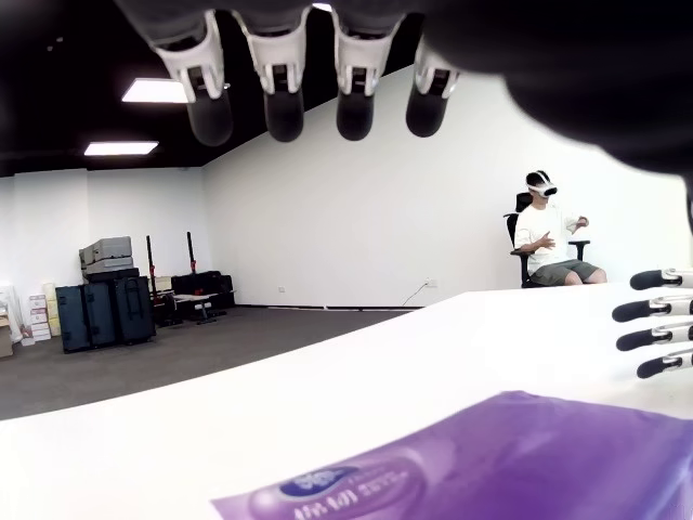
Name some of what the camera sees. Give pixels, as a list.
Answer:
- purple tissue pack (487,467)
- seated person (552,232)

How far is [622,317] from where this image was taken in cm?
26.1

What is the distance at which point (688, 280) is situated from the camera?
22.4 centimetres

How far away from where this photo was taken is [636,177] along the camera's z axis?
3002mm
